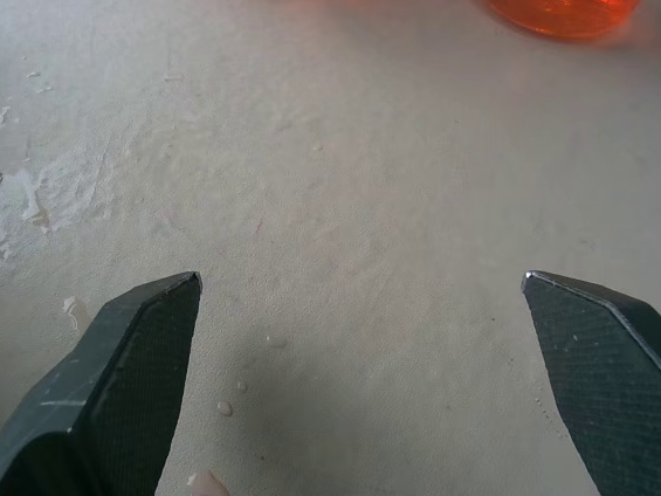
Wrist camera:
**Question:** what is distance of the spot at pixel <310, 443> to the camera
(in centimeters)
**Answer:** approx. 9.9cm

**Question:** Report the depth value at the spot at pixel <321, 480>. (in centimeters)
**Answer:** approx. 9.5cm

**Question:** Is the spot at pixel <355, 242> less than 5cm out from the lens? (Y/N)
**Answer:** N

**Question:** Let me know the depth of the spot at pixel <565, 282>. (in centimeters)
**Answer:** approx. 8.8cm

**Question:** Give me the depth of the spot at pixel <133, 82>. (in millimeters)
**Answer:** approx. 152mm

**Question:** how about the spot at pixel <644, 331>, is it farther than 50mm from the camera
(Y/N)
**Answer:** Y

